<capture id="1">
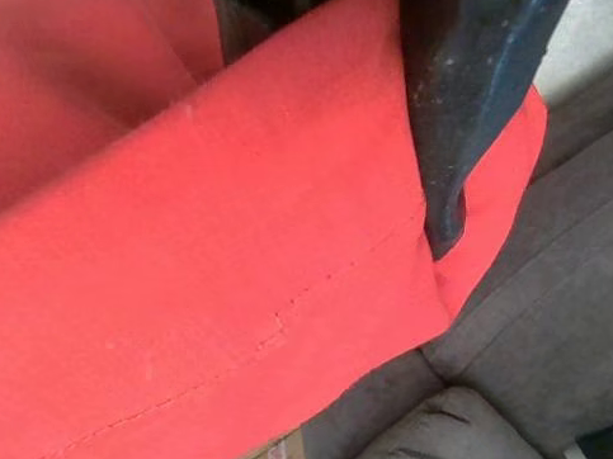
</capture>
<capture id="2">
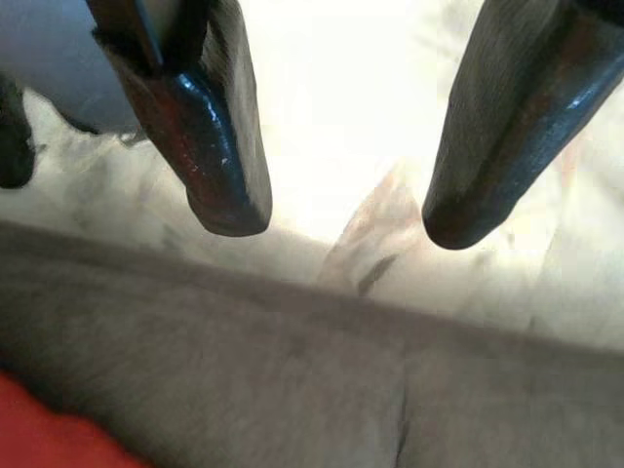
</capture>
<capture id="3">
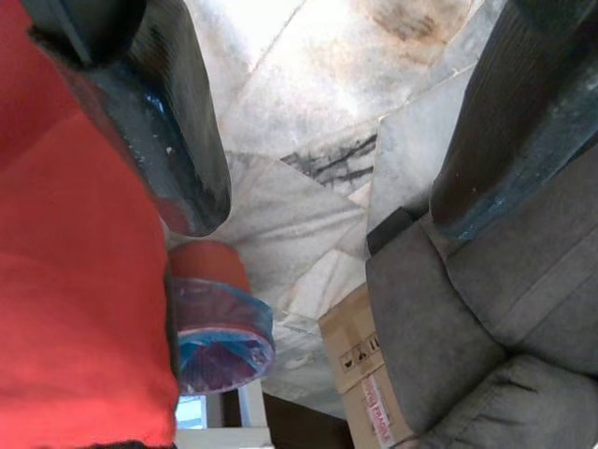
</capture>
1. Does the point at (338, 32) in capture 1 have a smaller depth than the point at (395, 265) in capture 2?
yes
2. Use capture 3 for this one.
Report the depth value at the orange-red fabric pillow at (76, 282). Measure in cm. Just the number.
28.1
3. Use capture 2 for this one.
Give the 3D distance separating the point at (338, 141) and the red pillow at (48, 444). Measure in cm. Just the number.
57.8
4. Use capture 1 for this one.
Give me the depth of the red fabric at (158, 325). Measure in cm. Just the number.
6.5
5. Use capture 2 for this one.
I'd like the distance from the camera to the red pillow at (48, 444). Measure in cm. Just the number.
19.5
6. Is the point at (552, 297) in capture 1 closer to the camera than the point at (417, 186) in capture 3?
yes
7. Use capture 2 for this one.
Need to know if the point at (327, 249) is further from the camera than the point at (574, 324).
no
